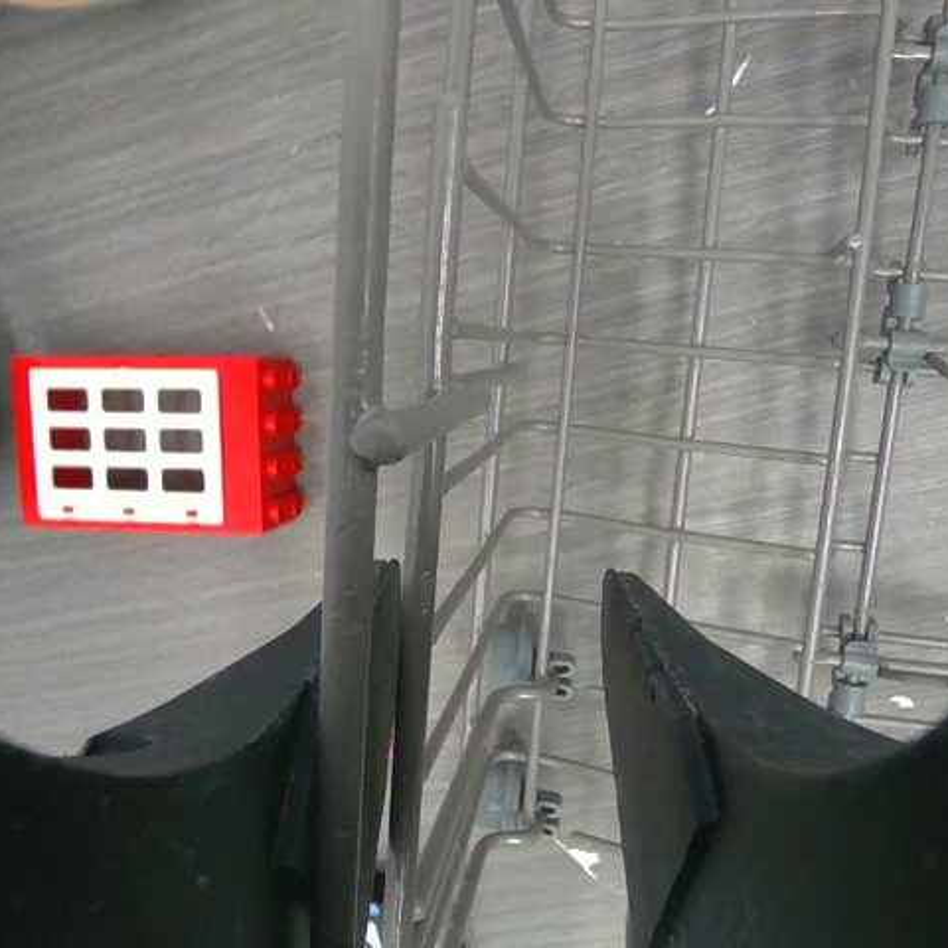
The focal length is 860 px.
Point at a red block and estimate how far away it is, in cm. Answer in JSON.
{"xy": [157, 453], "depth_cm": 30.4}
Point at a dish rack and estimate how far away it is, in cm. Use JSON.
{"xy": [873, 74], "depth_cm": 28.4}
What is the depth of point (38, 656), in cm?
35.9
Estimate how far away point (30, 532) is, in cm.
35.1
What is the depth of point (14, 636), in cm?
35.9
